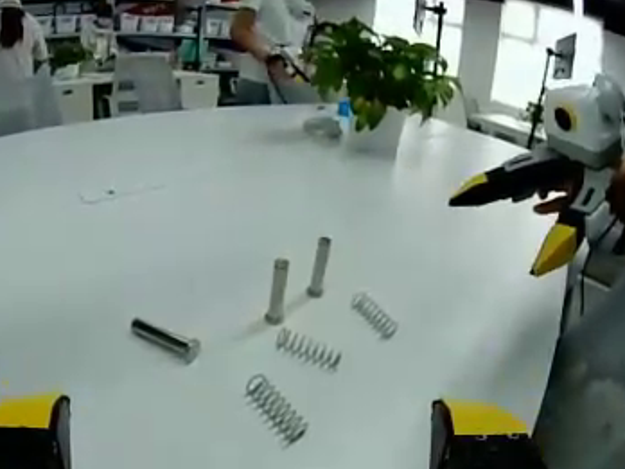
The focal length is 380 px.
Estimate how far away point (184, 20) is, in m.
3.973
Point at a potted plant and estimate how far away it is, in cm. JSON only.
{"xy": [388, 76], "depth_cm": 77.7}
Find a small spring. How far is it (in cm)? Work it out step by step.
Position in the image: (309, 351)
Endpoints: (277, 336), (338, 363)
Size in the image = √((338 − 277)² + (363 − 336)²) = 67 px
Real size ≈ 5.4 cm
Depth = focal length × real size ÷ size in the image = 380 × 5.4 ÷ 67 = 30.6 cm
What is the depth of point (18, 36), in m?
1.759
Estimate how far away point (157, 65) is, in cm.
243.7
